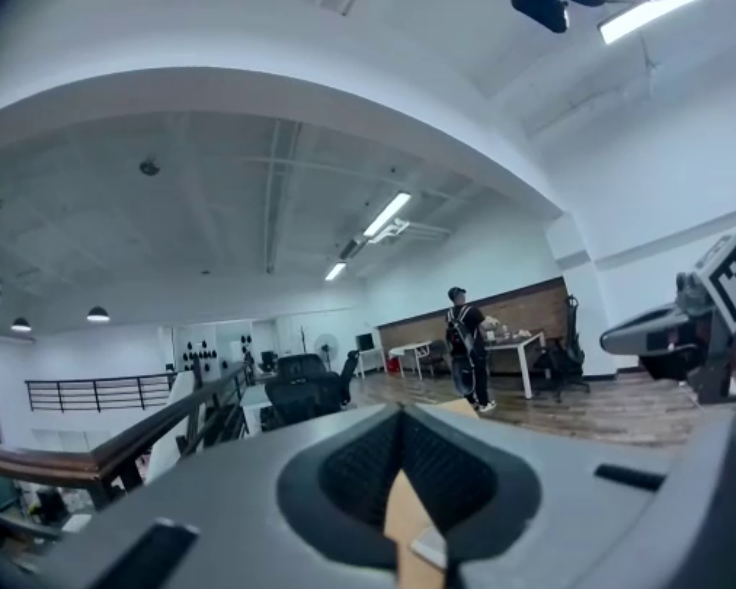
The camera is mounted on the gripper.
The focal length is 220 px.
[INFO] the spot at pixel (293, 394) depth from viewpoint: 54.8 in
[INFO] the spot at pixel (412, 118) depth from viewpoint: 34.6 in
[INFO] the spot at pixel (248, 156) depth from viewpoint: 72.7 in
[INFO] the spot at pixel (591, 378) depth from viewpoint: 72.7 in
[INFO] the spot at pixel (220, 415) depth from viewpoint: 60.9 in
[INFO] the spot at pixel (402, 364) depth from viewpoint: 217.0 in
